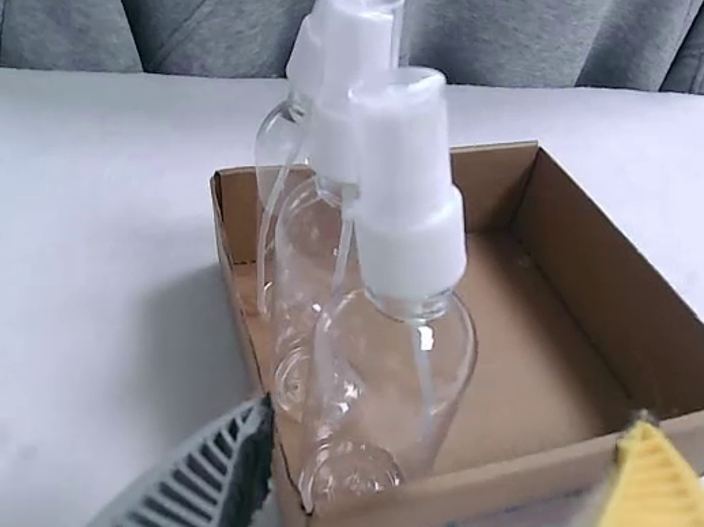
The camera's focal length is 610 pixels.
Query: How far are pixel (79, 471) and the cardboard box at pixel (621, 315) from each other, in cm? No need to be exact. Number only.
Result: 24
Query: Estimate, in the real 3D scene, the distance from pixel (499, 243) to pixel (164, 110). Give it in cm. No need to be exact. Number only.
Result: 23
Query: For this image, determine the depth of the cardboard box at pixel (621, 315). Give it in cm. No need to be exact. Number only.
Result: 29
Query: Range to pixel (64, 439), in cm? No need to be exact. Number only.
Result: 23
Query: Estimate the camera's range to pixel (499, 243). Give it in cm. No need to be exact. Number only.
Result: 36
